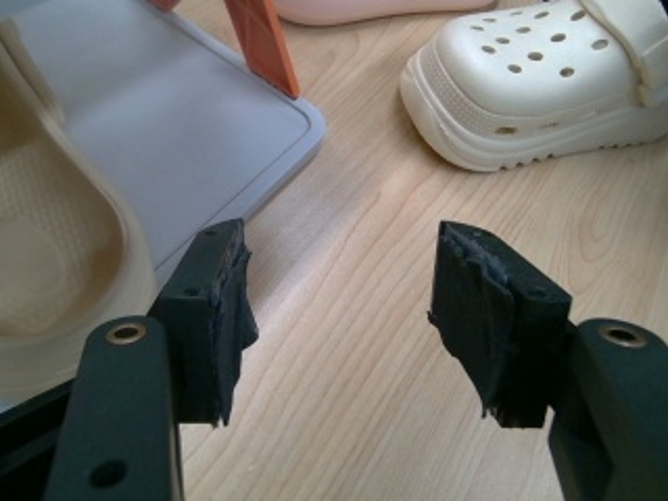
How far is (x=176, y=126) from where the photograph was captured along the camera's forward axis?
251 millimetres

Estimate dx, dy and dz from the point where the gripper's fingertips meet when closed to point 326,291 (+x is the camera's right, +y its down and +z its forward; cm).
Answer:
(-0.5, 1.9, 12.7)

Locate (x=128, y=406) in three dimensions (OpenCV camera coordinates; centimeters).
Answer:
(-2.6, 2.0, 5.5)

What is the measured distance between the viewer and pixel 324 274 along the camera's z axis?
0.24 meters

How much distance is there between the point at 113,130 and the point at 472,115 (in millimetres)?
206

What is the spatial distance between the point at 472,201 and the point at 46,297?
24.6 centimetres

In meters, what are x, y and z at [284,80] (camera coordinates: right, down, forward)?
(-0.030, -0.104, 0.275)

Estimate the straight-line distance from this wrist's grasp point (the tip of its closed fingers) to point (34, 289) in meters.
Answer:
0.12

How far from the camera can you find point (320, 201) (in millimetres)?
266

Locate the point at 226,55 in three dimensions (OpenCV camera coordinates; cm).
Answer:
(-7.0, -12.6, 28.6)

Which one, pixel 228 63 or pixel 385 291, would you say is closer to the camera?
pixel 385 291

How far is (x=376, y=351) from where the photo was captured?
230 millimetres

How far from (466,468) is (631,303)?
16.2cm

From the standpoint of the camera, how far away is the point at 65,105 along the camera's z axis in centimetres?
23.9

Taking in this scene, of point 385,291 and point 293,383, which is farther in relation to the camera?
point 385,291

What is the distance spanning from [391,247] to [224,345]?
190 millimetres

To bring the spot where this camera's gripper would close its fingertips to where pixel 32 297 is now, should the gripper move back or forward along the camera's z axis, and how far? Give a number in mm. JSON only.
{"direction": "forward", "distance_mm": 44}

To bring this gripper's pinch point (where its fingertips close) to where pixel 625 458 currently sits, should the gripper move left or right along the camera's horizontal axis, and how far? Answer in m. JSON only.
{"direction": "right", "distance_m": 0.034}

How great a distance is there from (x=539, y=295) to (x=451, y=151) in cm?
23.1

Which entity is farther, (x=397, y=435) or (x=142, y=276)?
(x=397, y=435)

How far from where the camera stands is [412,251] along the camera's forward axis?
0.27 metres

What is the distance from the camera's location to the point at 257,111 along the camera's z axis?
27.2 cm

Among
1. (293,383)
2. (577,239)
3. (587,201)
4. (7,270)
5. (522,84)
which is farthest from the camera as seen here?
(587,201)

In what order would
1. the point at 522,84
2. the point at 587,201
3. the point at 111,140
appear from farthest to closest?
the point at 587,201, the point at 522,84, the point at 111,140

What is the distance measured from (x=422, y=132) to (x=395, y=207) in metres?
0.06

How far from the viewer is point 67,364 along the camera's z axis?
14.3 cm

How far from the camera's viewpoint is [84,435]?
0.165 ft
